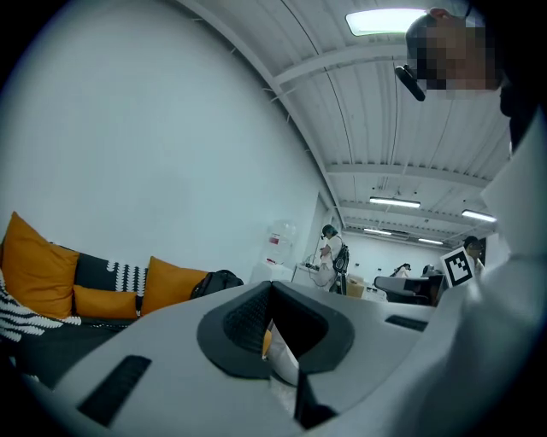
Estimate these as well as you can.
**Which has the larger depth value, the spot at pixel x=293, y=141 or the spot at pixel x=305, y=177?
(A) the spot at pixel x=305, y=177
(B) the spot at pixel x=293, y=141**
A

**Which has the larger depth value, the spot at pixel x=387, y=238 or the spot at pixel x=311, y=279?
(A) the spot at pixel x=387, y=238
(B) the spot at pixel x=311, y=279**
A

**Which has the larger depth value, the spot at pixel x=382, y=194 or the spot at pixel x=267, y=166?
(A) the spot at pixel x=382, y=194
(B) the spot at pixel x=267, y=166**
A

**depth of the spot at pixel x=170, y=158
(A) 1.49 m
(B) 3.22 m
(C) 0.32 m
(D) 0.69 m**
D

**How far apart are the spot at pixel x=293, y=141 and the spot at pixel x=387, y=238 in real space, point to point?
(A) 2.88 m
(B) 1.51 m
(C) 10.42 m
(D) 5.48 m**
D

